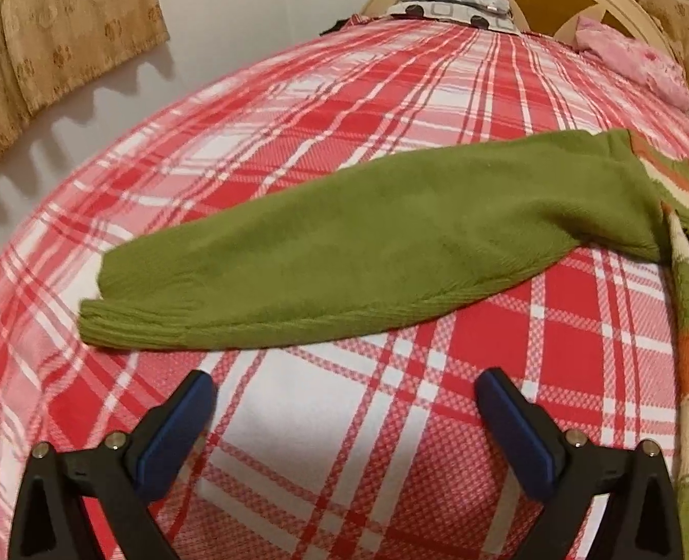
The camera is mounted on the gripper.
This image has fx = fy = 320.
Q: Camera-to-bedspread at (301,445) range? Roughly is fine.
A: It's about 9 cm away.
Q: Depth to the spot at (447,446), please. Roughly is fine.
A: The spot at (447,446) sits about 9 cm away.
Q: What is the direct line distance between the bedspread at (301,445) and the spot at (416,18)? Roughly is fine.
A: Roughly 143 cm in a straight line.
